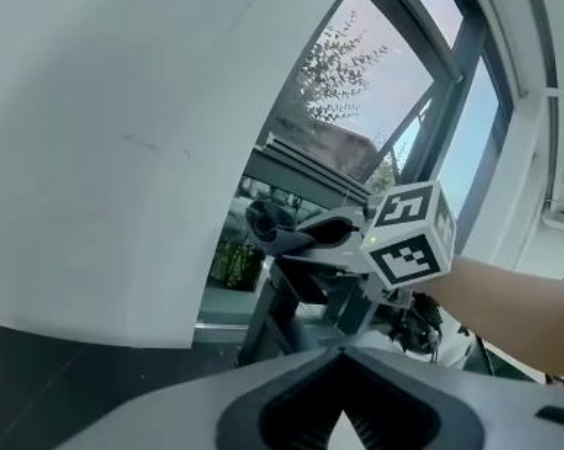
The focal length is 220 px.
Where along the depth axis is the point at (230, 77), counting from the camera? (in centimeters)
Maybe 26.1 centimeters.
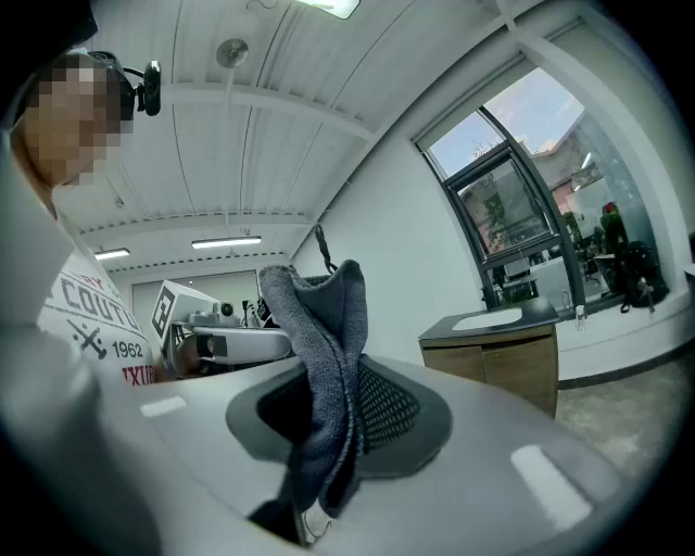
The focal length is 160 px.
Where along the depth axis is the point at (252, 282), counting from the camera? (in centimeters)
Maybe 423.6 centimeters.
